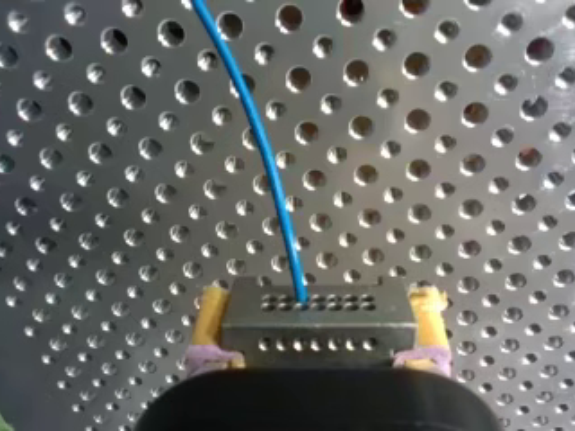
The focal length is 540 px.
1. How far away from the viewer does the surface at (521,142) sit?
I'd estimate 0.195m.
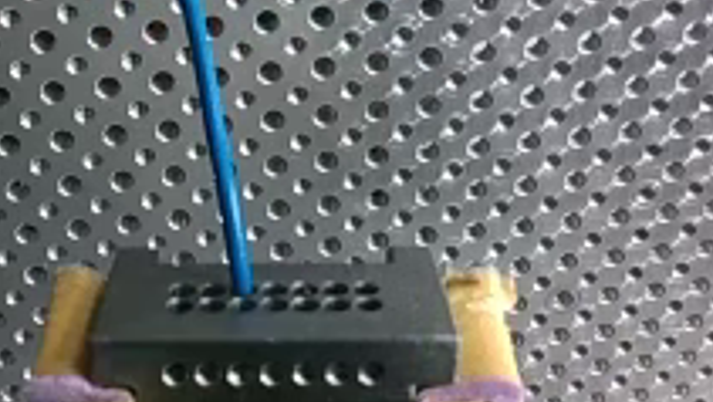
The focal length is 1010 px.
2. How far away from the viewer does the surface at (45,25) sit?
I'd estimate 0.352m.
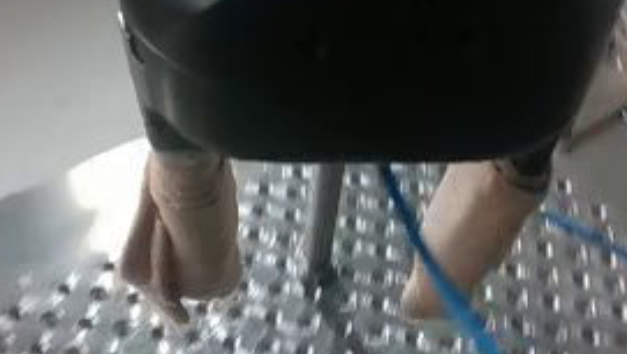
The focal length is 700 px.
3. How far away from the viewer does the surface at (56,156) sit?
I'd estimate 0.333m.
